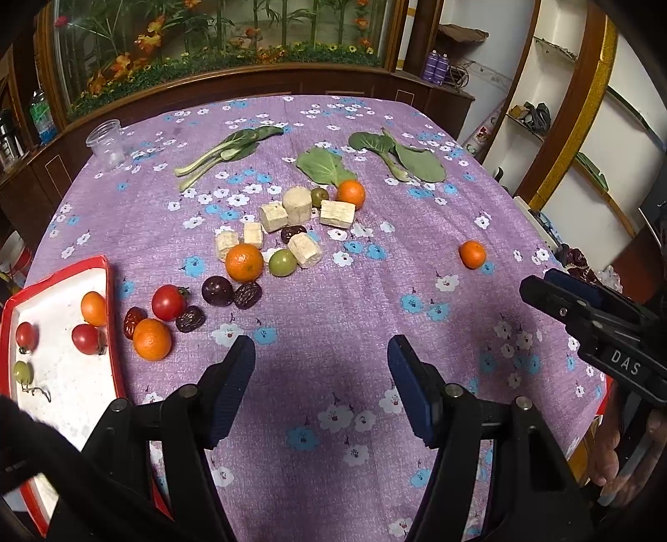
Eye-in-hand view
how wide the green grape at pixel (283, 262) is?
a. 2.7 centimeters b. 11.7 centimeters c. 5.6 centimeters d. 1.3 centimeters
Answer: a
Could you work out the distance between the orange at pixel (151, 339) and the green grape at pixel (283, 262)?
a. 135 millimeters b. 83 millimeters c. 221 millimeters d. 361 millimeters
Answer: a
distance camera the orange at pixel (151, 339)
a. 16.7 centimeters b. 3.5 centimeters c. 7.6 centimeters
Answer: a
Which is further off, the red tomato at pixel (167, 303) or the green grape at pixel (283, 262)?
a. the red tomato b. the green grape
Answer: b
